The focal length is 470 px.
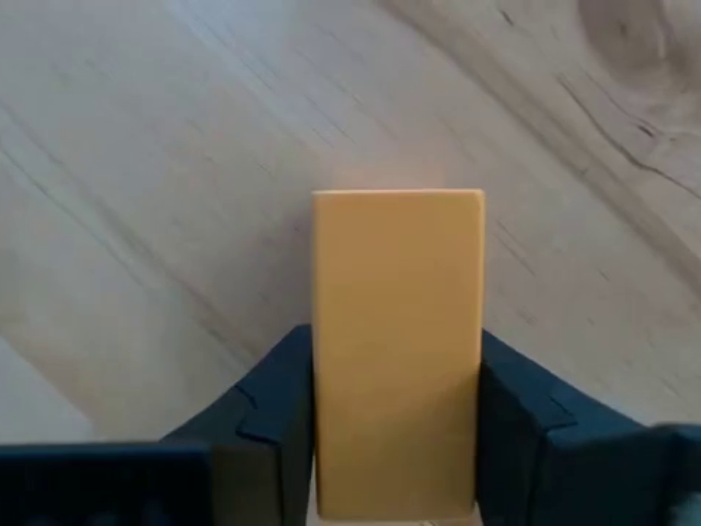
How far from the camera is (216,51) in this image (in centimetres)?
10.4

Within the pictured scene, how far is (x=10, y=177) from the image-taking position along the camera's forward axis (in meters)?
0.109

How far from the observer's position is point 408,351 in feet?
0.265

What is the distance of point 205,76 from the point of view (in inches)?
4.11

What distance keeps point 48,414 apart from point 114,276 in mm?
40

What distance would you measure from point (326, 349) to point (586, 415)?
40 millimetres

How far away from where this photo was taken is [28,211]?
110mm

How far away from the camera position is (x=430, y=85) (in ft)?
0.337

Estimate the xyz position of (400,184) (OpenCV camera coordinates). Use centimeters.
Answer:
(1.1, -1.7, 10.6)

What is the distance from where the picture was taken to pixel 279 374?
0.080 metres

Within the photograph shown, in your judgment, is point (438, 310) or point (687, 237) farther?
point (687, 237)

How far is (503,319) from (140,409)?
9.0 centimetres

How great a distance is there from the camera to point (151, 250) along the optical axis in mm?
110

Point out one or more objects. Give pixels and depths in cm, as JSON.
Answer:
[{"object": "counter", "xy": [81, 219], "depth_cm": 11.0}, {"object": "orange block", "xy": [397, 344], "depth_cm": 8.1}]

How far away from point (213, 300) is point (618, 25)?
10.6 centimetres

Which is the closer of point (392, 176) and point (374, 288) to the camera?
point (374, 288)

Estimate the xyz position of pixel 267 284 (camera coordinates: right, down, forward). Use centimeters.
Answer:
(-1.9, 0.5, 11.0)

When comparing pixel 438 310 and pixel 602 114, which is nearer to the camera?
pixel 438 310
